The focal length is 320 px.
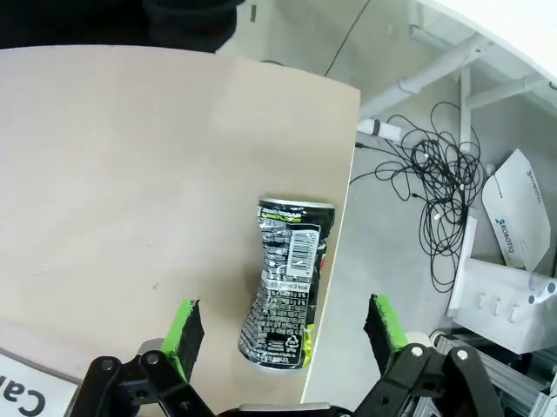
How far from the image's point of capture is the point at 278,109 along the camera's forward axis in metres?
0.23

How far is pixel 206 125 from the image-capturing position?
21.8 cm

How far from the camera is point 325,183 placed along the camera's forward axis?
0.761 feet

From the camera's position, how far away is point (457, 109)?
1.18 meters

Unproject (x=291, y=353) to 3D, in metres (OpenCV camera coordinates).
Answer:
(0.008, 0.086, 0.181)

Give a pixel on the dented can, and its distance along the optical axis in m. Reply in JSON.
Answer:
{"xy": [285, 282], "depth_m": 0.187}

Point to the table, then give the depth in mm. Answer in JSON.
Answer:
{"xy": [130, 175], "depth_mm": 211}

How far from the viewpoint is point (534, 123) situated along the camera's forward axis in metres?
1.28

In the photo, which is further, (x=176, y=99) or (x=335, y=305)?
(x=335, y=305)

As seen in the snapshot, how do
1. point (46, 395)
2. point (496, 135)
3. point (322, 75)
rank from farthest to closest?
point (496, 135) > point (322, 75) > point (46, 395)

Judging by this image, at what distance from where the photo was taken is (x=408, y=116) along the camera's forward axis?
1.15 meters

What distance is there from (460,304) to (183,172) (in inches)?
53.28

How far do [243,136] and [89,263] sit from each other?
15.3 centimetres

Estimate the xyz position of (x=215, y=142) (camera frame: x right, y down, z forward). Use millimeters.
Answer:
(-46, -53, 219)

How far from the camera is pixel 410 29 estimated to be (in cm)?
116.2

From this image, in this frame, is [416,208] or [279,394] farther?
[416,208]

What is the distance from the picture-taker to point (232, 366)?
0.23 metres

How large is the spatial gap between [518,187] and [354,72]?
3.011 ft

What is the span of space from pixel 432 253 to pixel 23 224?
129.9 cm
